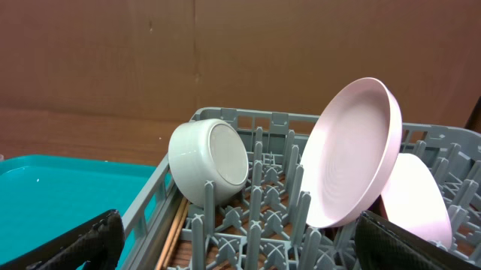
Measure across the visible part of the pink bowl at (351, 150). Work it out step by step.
True size ≈ 16.2 cm
Edges: (320, 227), (380, 82)
Size in the image = √((380 − 320)² + (227 − 82)²) = 157 px
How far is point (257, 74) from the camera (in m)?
0.567
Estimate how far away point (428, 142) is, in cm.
43.3
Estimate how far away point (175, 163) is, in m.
0.275
